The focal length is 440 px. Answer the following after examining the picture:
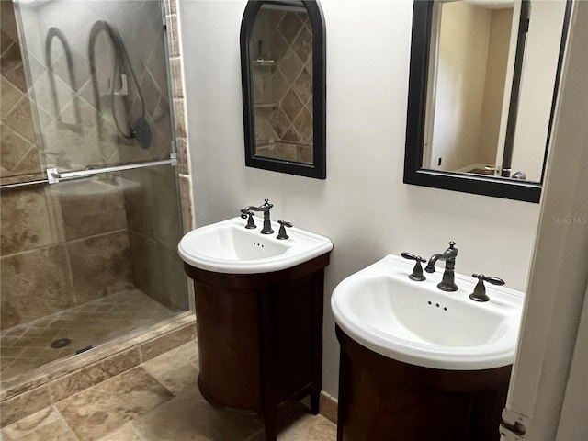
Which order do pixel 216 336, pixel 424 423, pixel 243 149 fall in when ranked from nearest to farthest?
pixel 424 423 < pixel 216 336 < pixel 243 149

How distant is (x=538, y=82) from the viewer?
1153 mm

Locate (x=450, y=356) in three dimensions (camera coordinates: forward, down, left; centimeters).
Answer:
(102, 32, -37)

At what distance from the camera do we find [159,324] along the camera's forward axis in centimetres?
249

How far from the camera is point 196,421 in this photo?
6.34 feet

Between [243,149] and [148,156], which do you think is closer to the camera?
[243,149]

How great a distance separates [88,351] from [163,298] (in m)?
0.55

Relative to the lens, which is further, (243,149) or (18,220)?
(18,220)

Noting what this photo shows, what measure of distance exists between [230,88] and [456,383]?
1.53 metres

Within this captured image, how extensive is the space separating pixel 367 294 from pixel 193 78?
144cm

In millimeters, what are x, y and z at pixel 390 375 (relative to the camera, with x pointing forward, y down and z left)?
(1118, 398, -247)

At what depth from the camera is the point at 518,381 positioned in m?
0.51

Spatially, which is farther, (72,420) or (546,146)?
(72,420)

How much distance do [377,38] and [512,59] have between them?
0.44 m

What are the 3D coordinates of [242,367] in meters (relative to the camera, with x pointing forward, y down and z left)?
(1.66, 0.56, 0.20)

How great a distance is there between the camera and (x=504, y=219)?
1276 millimetres

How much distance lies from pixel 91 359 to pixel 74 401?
20 cm

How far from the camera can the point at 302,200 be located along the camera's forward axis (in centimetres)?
184

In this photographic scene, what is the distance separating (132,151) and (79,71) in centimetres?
49

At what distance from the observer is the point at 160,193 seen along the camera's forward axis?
8.30 feet

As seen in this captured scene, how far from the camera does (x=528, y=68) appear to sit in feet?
3.83

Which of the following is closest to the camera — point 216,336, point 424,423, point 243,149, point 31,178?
point 424,423

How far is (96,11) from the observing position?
2.27m
